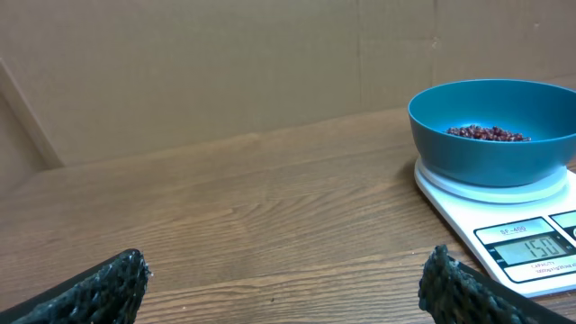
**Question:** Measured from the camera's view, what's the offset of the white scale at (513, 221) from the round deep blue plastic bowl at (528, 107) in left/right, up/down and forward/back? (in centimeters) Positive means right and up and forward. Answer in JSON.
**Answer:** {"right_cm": -7.4, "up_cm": -12.2, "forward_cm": -7.1}

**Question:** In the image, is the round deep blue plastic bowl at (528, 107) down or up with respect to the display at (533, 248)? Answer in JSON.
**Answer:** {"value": "up"}

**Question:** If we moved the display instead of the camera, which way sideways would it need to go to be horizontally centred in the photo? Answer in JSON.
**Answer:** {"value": "left"}

